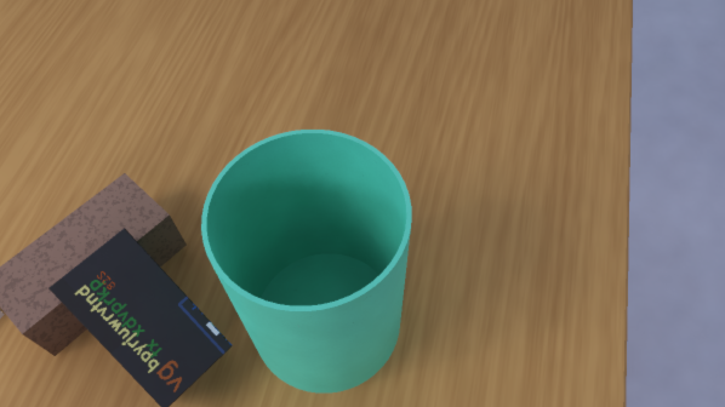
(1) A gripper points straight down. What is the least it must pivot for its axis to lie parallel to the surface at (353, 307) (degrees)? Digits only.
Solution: 0
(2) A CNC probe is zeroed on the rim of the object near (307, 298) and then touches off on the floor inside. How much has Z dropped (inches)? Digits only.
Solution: 4.7
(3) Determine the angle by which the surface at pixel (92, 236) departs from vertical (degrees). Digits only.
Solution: 90
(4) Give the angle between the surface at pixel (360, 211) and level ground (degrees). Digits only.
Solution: 90
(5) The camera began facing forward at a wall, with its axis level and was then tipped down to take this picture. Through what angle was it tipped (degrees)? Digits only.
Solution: 59
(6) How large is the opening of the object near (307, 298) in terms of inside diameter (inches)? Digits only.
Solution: 3.2
